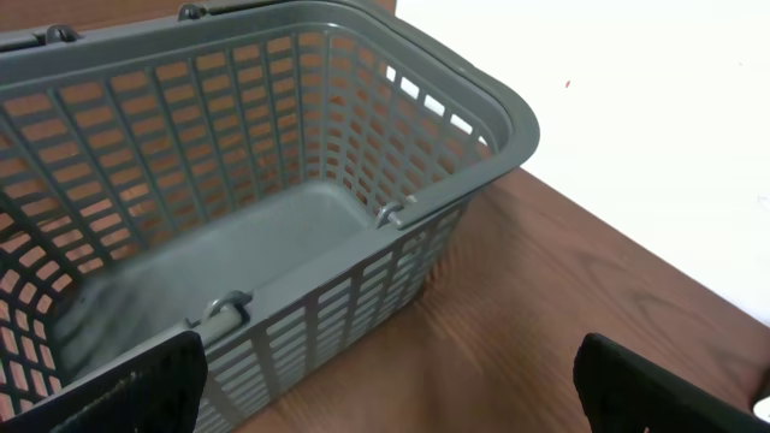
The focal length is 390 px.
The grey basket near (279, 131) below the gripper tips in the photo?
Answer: No.
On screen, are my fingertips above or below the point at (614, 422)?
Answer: The fingertips appear above the point at (614, 422) in the camera image.
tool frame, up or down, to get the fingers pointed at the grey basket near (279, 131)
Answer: Go down.
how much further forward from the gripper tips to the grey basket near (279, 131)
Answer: I'd say 0.399 m.
